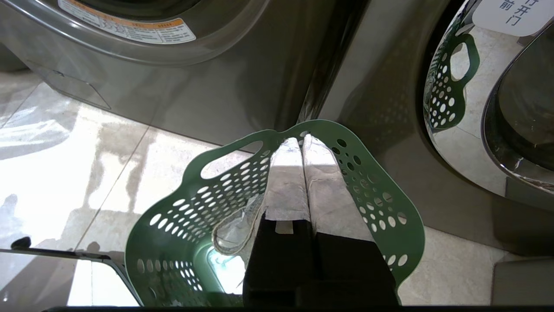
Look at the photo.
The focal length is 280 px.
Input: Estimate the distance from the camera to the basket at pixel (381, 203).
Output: 0.505 m
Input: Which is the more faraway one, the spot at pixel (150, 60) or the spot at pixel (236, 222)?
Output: The spot at pixel (236, 222)
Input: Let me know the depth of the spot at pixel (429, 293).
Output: 0.661 m
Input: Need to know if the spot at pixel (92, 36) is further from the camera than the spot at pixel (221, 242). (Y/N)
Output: N
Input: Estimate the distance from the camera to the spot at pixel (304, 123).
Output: 0.449 m
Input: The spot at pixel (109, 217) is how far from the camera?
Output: 0.659 m
